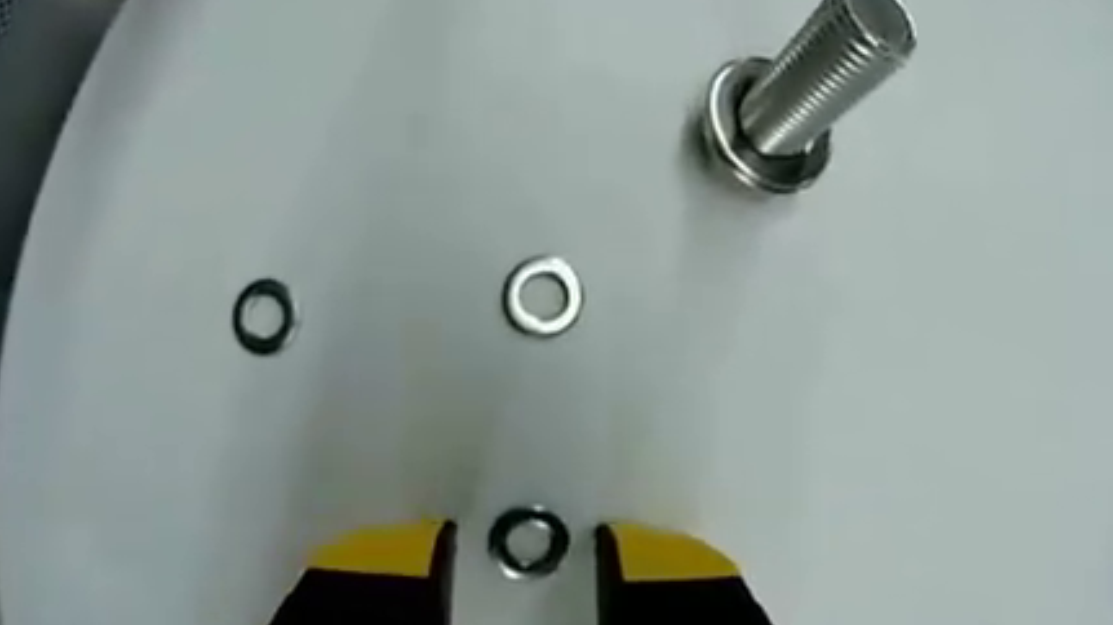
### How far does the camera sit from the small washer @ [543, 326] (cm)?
In this image, the depth of the small washer @ [543, 326] is roughly 12.8cm.

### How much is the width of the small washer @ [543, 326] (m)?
The small washer @ [543, 326] is approximately 0.018m in width.

